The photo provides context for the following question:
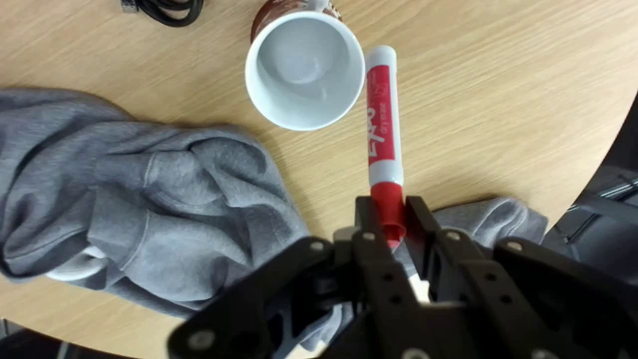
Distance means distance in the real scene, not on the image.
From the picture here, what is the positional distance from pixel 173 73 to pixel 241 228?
185 mm

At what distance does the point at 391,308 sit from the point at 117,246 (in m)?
0.328

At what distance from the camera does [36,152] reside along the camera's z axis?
322mm

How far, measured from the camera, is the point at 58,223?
0.335 m

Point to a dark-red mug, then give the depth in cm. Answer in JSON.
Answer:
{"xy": [309, 99], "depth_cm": 34.3}

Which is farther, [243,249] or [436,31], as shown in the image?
[243,249]

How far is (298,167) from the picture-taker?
1.437 ft

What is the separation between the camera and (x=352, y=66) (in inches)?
11.84

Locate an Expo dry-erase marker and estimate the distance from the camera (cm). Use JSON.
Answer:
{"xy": [384, 150], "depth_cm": 17.1}

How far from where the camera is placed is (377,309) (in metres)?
0.085

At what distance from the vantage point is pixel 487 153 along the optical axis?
0.460 metres

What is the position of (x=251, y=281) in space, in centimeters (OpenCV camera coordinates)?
(-2.0, 2.8, 10.2)

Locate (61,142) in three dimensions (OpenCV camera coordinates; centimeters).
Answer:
(-22.7, -3.3, 31.9)

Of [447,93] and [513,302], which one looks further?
[447,93]

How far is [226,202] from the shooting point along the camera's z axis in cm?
37.5

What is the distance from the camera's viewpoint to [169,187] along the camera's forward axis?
1.156 feet

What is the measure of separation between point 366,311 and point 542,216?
52.5cm

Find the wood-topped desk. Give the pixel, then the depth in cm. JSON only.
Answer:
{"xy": [523, 99], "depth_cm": 41.9}

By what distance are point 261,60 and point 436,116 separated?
0.680 ft

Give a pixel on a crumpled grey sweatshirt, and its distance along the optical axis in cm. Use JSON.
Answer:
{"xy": [189, 225], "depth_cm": 36.9}

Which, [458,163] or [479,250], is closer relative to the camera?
[479,250]
